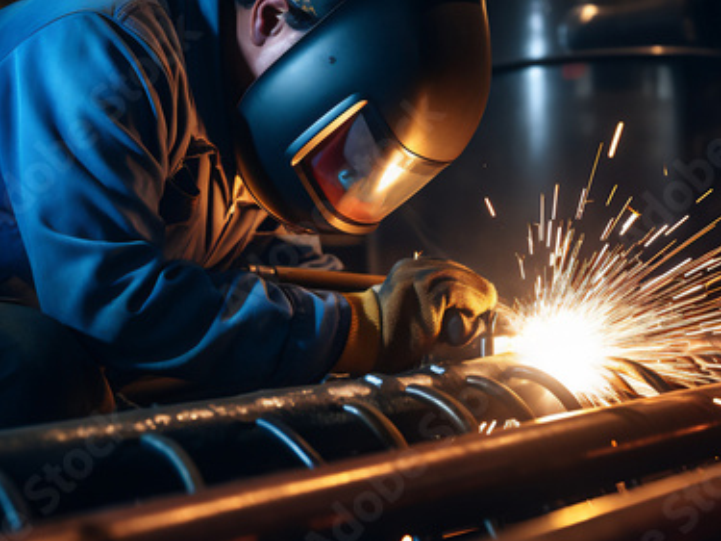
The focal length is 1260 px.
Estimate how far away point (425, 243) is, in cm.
184.6
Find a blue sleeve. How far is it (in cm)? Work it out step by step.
Location: (112, 218)
Edges: (16, 49), (254, 387)
Apparent size = sqrt((254 - 16)^2 + (387 - 49)^2) = 413 px
Real size ≈ 37.7 cm
Distance from the camera = focal length * real size / apparent size = 1260 * 37.7 / 413 = 115.0 cm
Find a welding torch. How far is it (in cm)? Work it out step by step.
Location: (364, 283)
Edges: (250, 266), (491, 334)
Apparent size = sqrt((491 - 250)^2 + (334 - 266)^2) = 250 px
Real size ≈ 29.2 cm
Distance from the camera = focal length * real size / apparent size = 1260 * 29.2 / 250 = 147.2 cm
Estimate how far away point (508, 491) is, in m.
0.866
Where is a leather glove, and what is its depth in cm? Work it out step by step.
Location: (414, 314)
Edges: (333, 368), (485, 280)
Apparent size = sqrt((485 - 333)^2 + (368 - 280)^2) = 176 px
Real size ≈ 17.5 cm
Distance from the camera = focal length * real size / apparent size = 1260 * 17.5 / 176 = 125.3 cm
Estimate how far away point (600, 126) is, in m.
1.704
